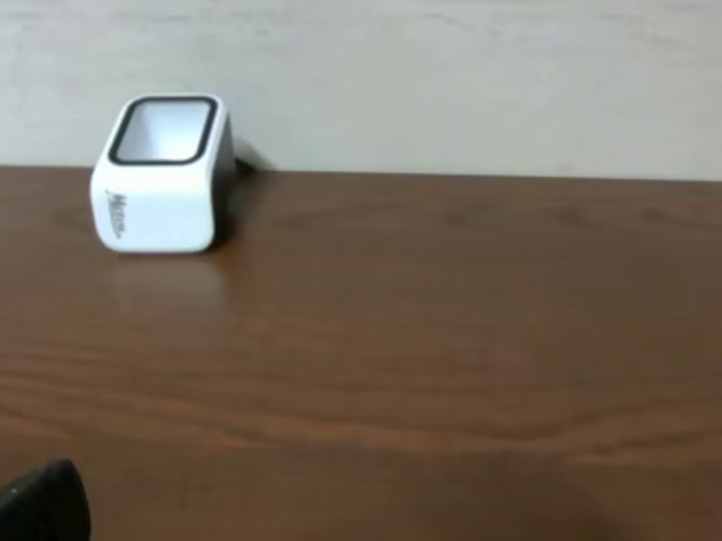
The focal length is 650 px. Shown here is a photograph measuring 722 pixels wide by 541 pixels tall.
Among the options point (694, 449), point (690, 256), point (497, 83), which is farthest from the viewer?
point (497, 83)

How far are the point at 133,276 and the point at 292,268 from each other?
0.112m

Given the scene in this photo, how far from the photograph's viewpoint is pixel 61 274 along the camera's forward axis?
1.577ft

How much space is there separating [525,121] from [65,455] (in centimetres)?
44.0

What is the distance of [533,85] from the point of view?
21.78 inches

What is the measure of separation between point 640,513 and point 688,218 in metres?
0.318

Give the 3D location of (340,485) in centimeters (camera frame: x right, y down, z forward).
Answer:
(-0.9, 10.0, 30.3)

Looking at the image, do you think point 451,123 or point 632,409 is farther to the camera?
point 451,123

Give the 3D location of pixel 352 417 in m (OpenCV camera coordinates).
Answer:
(-0.003, 0.077, 0.343)

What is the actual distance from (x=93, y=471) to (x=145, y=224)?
21.4cm

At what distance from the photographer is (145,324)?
0.422 m

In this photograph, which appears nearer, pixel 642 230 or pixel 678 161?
pixel 642 230

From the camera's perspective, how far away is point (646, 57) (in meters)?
0.527

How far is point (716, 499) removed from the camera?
28.5 cm

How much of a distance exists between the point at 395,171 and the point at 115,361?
0.319 metres

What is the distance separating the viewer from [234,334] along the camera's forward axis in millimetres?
409

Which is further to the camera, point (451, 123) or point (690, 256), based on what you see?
point (451, 123)

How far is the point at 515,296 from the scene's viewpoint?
0.431 metres

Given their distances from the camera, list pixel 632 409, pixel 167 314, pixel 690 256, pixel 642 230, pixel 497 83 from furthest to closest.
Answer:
pixel 497 83, pixel 642 230, pixel 690 256, pixel 167 314, pixel 632 409

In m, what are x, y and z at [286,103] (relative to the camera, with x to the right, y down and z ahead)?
(-0.066, -0.151, 0.595)

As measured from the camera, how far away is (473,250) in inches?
19.18

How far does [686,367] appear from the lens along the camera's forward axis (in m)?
0.363

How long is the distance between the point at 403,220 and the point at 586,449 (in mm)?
266
